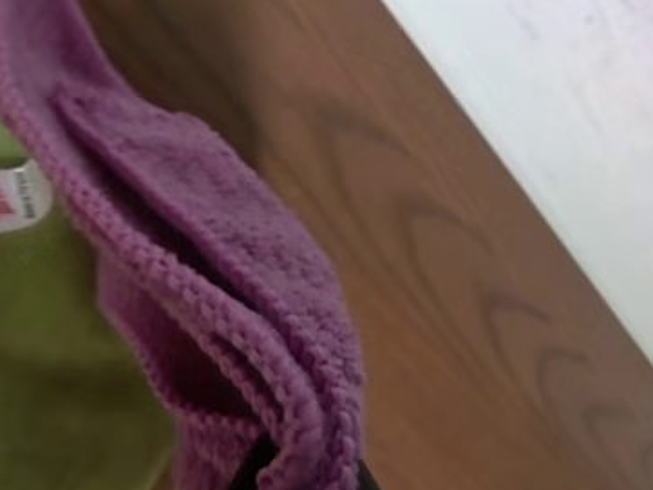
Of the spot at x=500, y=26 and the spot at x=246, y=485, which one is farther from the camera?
the spot at x=500, y=26
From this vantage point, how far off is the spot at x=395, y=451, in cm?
approx. 37.4 centimetres
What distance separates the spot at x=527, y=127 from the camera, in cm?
approx. 45.7 centimetres
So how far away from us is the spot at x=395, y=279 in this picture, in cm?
approx. 37.9 centimetres
